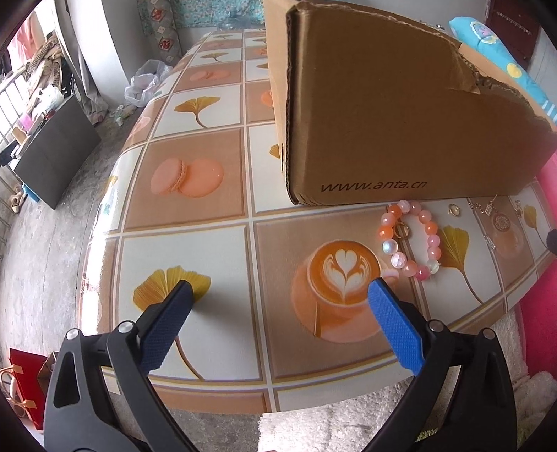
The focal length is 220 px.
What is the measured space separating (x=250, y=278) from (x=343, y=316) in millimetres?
56

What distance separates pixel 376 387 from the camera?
0.290 ft

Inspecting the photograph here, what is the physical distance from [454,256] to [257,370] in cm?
15.3

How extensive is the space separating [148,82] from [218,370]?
160.1 centimetres

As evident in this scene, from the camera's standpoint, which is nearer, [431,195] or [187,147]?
[431,195]

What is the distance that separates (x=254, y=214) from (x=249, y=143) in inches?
2.75

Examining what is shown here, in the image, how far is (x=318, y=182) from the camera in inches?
4.46

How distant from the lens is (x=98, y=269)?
0.122m

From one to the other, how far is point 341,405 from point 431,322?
0.069 metres

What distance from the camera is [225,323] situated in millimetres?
109

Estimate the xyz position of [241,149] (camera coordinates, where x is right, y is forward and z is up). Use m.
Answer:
(-0.030, 0.169, 0.062)

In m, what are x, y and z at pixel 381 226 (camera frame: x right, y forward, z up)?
(0.068, 0.133, -0.001)

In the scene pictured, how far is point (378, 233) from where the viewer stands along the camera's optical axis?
13.2 cm

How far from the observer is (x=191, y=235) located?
0.135 meters

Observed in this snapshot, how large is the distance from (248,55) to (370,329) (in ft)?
1.329

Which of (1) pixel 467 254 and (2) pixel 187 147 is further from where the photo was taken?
(2) pixel 187 147

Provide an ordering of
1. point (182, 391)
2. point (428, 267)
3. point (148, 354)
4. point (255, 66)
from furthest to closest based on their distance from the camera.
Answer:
1. point (255, 66)
2. point (428, 267)
3. point (182, 391)
4. point (148, 354)

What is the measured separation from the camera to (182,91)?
0.226 m

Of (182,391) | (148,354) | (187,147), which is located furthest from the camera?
(187,147)

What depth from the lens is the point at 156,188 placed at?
6.05 inches

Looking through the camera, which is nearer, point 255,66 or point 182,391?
point 182,391

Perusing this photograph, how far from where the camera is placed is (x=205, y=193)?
0.492 ft

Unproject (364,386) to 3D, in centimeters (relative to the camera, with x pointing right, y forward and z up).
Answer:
(4.7, 8.9, -8.9)
